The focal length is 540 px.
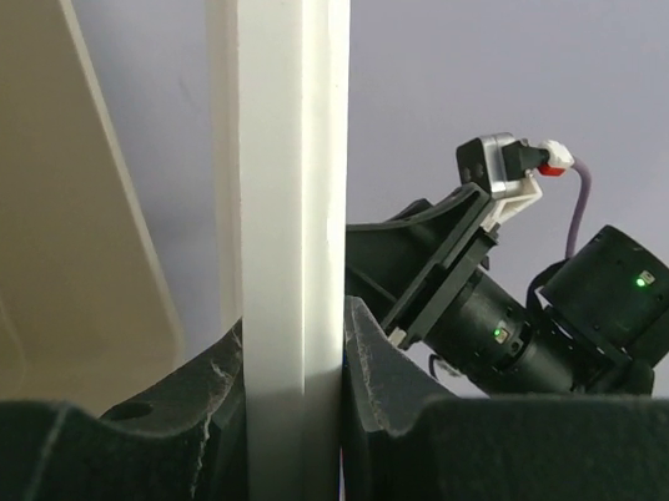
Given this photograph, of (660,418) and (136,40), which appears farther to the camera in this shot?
(136,40)

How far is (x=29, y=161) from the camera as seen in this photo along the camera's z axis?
1.163 feet

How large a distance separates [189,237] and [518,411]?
617 mm

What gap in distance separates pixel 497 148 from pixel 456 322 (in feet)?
0.37

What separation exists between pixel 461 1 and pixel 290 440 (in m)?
0.52

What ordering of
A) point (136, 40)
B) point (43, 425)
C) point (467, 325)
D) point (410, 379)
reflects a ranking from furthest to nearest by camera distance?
point (136, 40)
point (467, 325)
point (410, 379)
point (43, 425)

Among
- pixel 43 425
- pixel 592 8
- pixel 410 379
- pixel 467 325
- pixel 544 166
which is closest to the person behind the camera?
pixel 43 425

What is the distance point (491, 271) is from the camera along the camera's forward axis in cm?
59.1

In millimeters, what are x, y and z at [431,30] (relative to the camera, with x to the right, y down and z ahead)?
(95, -216, 524)

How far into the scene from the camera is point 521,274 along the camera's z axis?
23.11 inches

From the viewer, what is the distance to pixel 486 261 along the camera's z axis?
307mm

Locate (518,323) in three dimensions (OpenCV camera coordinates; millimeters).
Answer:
(103, 41, 303)

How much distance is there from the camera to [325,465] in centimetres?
9.5

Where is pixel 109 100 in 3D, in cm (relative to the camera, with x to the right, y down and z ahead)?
(-24.5, -16.4, 58.3)

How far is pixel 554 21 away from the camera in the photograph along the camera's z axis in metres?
0.51

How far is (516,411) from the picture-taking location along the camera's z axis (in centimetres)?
3.4

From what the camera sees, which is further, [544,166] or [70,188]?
[70,188]

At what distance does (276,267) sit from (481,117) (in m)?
0.50

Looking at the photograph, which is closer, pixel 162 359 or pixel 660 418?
pixel 660 418

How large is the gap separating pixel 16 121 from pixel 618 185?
0.53 meters

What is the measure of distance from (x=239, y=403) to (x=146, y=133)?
0.56 metres

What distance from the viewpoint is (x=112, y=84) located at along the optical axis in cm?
57.8

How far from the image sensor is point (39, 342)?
37.5cm
